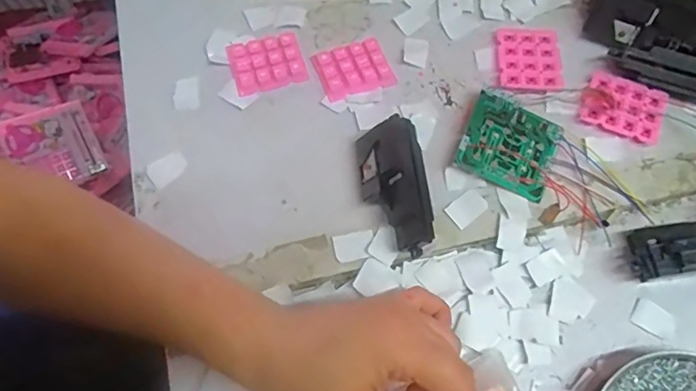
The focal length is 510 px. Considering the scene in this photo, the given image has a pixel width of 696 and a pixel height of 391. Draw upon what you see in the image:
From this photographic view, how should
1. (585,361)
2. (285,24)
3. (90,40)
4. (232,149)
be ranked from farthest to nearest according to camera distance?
(90,40)
(285,24)
(232,149)
(585,361)

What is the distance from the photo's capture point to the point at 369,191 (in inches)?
14.54

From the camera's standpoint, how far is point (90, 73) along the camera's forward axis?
39.04 inches

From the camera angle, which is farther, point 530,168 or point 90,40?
point 90,40

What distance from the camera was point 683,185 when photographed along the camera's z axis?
1.284 feet

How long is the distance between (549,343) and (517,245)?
0.233ft

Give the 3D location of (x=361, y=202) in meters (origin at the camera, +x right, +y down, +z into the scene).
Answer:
(0.010, 0.006, 0.378)

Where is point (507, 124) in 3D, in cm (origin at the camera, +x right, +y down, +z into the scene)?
(12.3, -5.5, 39.5)

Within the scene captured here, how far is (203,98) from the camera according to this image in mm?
418

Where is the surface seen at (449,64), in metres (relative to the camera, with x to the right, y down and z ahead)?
(0.085, -0.110, 0.430)

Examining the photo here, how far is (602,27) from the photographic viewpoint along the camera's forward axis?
0.428m

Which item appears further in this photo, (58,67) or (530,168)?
(58,67)

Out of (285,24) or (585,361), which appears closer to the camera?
(585,361)

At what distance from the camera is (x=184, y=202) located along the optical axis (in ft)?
1.262

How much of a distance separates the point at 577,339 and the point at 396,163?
177mm

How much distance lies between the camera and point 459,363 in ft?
0.875

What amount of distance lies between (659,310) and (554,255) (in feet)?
0.266

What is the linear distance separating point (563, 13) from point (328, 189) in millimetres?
263

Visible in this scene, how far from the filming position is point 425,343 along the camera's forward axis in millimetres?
262

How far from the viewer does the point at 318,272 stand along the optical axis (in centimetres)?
36.2

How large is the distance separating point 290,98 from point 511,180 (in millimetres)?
186

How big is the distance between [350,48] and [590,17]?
20.5 centimetres

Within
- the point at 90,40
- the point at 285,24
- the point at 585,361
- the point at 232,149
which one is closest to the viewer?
the point at 585,361
